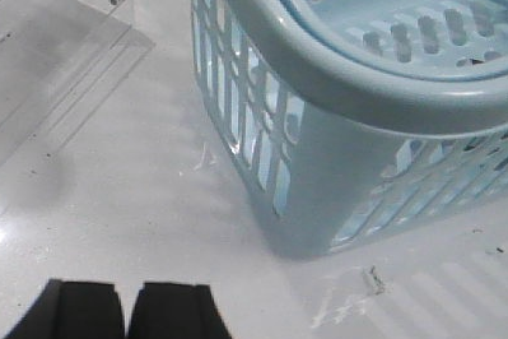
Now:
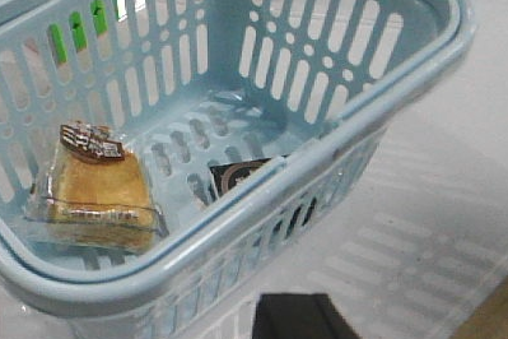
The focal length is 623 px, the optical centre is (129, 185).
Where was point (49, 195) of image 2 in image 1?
hidden
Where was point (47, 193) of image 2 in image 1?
hidden
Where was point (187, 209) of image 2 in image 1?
hidden
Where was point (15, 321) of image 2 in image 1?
[186, 166]
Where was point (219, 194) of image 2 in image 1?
hidden
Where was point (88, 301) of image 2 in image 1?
[398, 99]
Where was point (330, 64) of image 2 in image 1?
out of view
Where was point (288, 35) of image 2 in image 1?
out of view
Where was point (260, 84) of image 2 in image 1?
out of view
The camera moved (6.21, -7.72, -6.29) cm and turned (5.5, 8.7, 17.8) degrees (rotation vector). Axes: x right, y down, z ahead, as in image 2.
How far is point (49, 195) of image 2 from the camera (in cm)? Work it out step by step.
Match in image 1: hidden, so can't triangulate
Depth by eye: about 43.9 cm
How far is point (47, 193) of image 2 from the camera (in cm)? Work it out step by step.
Match in image 1: hidden, so can't triangulate
Depth by eye: about 44.0 cm
